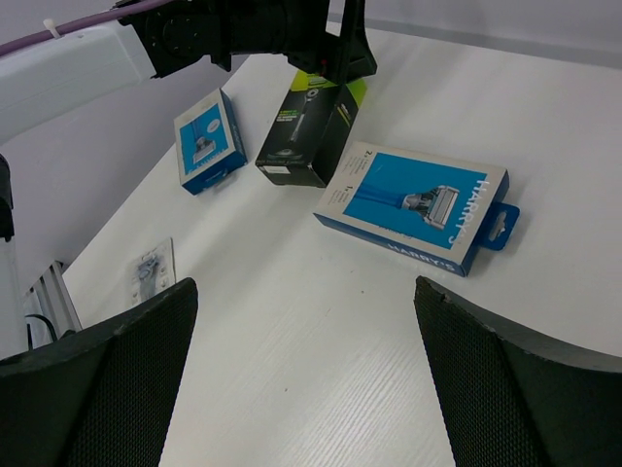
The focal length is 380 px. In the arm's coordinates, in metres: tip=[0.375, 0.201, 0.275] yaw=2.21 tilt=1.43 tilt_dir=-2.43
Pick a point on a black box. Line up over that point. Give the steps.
Black box: at (301, 153)
Going straight down, the gripper lands at: (432, 388)
Gap right in the image: about -0.106 m
Gap up in the image: about 0.288 m
Image right, in the arm's axes = (cos(yaw), sin(yaw)) = (cos(2.21), sin(2.21)) = (-0.597, 0.803)
Image up, in the arm's axes = (-sin(yaw), cos(yaw)) = (-0.803, -0.597)
Move = gap right * image right + gap up * image up = -0.106 * (-0.597, 0.803) + 0.288 * (-0.803, -0.597) = (-0.168, -0.257) m
Target = tip + move = (0.375, 0.201) + (-0.168, -0.257) = (0.207, -0.056) m
Length of the move = sqrt((-0.168)^2 + (-0.257)^2) = 0.307 m
Lined up already (within 0.02 m)? 0.307 >= 0.02, so no
